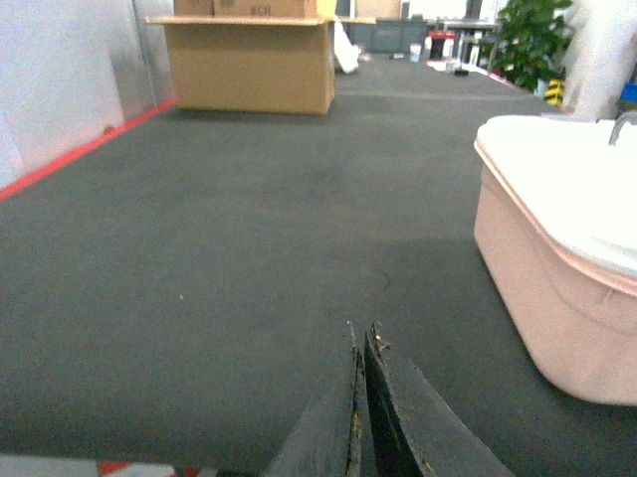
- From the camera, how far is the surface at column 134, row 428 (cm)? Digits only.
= 32.2
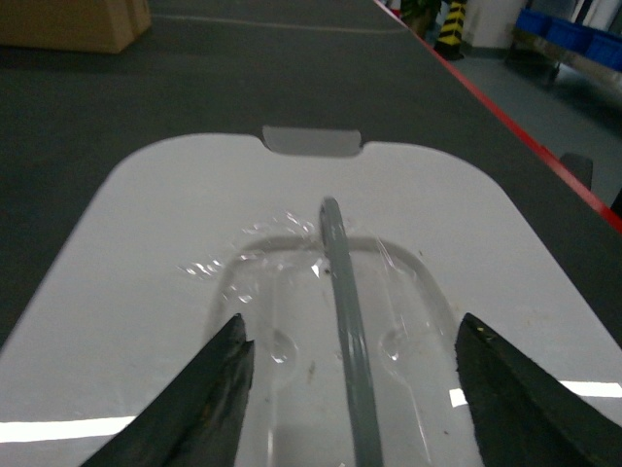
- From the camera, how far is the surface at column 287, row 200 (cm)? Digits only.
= 20.7
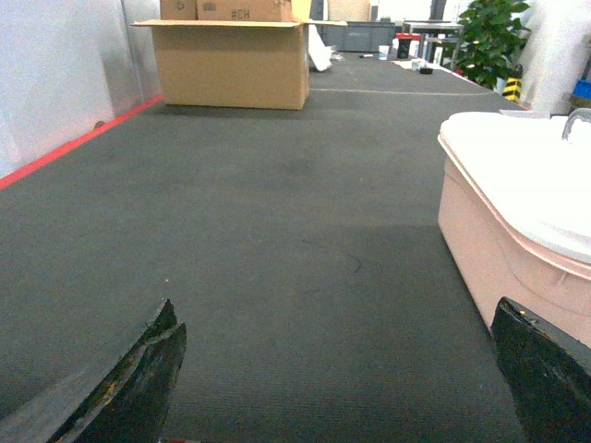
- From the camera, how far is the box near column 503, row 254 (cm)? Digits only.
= 32.1
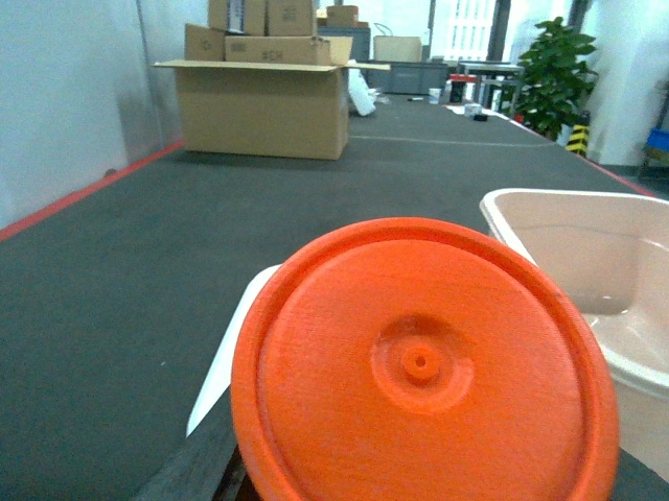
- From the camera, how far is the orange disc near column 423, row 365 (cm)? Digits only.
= 6.4
